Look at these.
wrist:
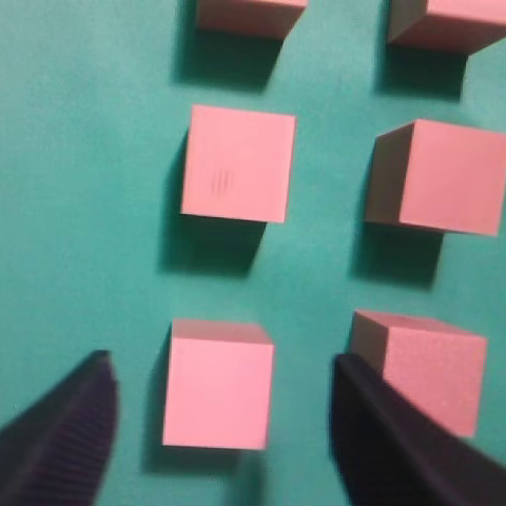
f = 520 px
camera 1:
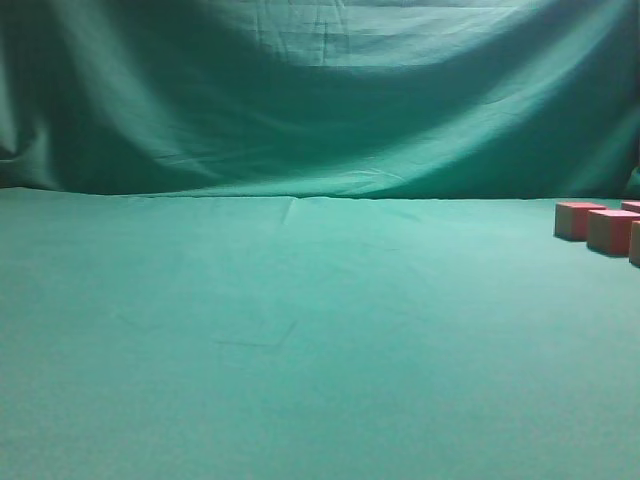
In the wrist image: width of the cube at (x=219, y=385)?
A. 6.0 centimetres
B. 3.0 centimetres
B.
